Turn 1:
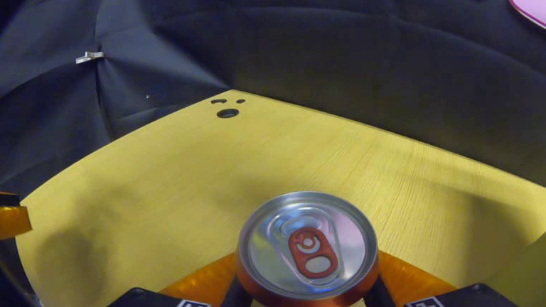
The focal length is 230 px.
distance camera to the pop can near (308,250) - 3 inches
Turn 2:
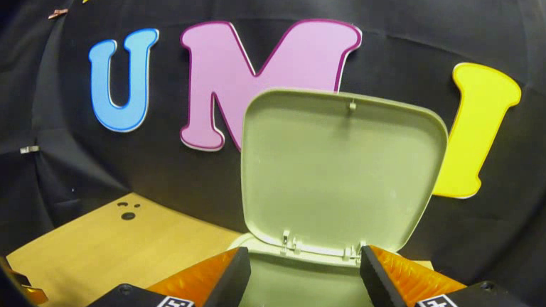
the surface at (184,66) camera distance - 17 inches
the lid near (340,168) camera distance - 8 inches
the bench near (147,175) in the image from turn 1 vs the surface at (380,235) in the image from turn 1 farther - The bench near (147,175) in the image from turn 1
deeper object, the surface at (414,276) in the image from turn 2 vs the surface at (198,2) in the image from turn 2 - The surface at (198,2) in the image from turn 2
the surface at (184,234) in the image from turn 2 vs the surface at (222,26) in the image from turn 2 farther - The surface at (184,234) in the image from turn 2
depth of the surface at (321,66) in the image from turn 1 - 16 inches
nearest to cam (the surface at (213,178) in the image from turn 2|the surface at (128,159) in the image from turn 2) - The surface at (213,178) in the image from turn 2
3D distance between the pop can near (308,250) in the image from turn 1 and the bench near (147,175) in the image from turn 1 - 15 inches
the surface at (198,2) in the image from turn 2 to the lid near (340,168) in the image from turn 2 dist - 18 inches
